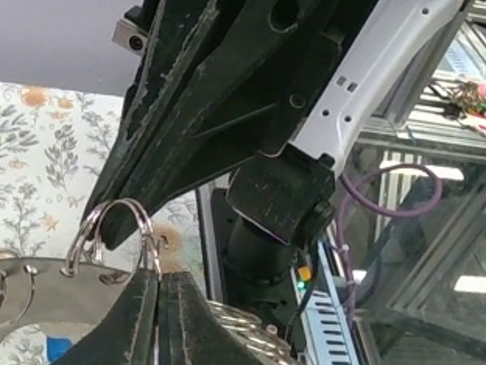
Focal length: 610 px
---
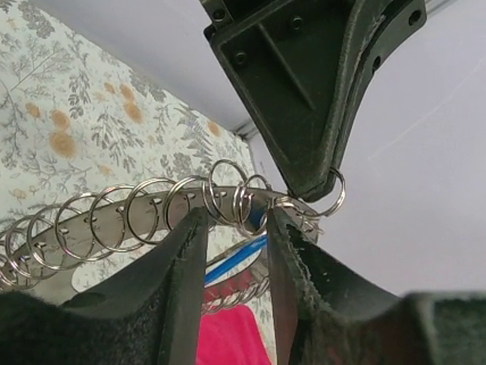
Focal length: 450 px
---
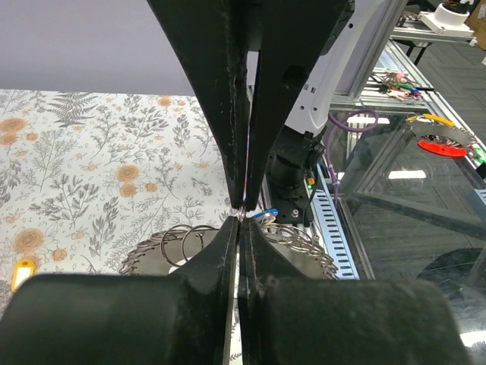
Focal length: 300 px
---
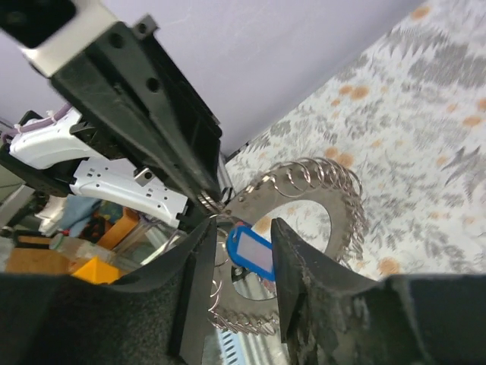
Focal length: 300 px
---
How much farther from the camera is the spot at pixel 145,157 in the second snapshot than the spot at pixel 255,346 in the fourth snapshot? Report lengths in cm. 21.1
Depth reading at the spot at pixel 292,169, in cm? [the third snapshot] 50.8
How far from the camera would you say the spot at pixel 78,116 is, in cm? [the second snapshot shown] 61.5
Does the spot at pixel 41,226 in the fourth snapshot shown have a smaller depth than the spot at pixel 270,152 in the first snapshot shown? no
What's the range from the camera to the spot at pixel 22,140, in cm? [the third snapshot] 55.5
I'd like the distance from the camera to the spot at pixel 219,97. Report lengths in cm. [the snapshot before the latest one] 9.9
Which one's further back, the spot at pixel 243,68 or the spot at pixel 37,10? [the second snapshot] spot at pixel 37,10
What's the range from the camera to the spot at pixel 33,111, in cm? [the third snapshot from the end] 55.1
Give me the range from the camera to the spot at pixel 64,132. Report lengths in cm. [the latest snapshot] 35.1
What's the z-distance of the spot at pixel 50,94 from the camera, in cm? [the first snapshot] 72.8
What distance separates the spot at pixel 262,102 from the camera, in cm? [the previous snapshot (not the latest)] 10.0
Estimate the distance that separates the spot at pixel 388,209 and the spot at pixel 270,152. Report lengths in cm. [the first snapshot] 52.8
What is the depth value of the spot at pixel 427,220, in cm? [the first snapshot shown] 74.0
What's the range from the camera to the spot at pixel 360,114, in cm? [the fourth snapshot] 61.2
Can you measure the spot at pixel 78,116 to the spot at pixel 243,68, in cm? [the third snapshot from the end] 47.6
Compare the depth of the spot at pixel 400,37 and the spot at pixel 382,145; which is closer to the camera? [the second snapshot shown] spot at pixel 400,37
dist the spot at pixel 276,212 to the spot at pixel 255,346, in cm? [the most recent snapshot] 24.8
